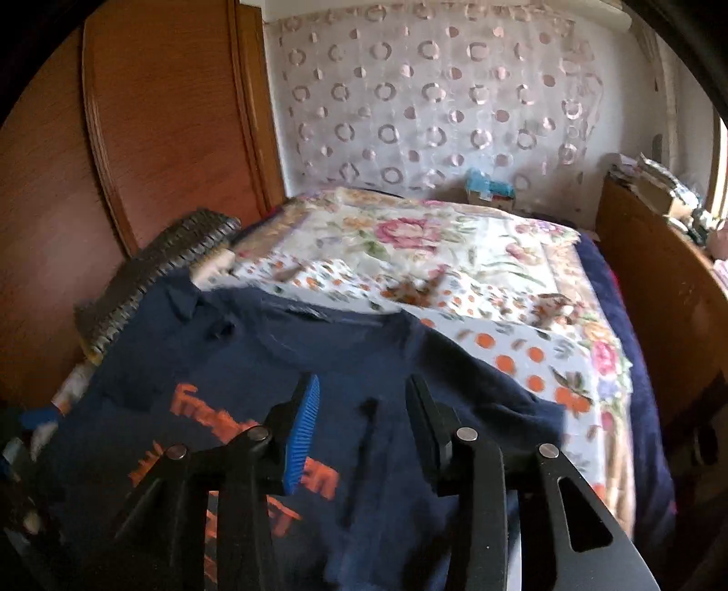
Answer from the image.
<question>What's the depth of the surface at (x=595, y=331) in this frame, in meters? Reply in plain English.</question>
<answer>The camera is 0.48 metres from the surface at (x=595, y=331).</answer>
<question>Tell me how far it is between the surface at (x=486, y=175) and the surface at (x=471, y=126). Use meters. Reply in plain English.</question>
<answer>It comes to 0.34 metres.</answer>
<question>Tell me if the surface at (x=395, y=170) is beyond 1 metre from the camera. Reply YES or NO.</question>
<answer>YES.</answer>
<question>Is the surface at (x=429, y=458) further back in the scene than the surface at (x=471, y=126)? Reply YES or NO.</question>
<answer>NO.</answer>
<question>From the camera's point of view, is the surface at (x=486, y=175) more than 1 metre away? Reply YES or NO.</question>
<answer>YES.</answer>
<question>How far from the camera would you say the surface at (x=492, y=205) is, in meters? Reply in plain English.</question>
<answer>Maybe 1.42 metres.</answer>
